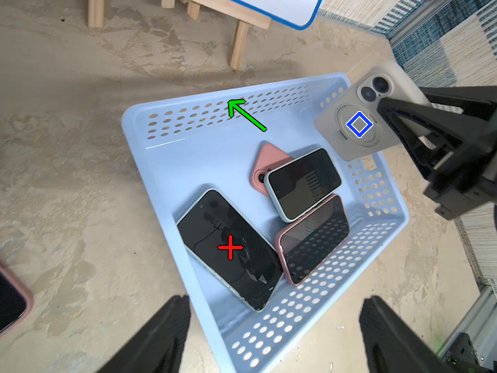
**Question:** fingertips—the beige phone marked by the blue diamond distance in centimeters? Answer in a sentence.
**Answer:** Distance from the claw tips to the beige phone marked by the blue diamond is estimated at 21.7 centimetres.

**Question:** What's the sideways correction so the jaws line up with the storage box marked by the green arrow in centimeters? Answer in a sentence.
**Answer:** Laterally, the storage box marked by the green arrow lies away from the gripper tips by 5.8 centimetres left.

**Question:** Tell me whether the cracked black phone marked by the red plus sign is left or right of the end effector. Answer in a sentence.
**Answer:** Relative to my fingers, the cracked black phone marked by the red plus sign is on my left.

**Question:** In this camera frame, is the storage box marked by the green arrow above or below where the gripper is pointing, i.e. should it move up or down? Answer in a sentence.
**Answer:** In my own camera frame, to point at the storage box marked by the green arrow I have to go up.

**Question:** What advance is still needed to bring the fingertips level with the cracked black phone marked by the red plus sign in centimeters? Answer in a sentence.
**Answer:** Only counting the approach direction, the cracked black phone marked by the red plus sign is forward of the fingertip plane by 15.6 centimetres.

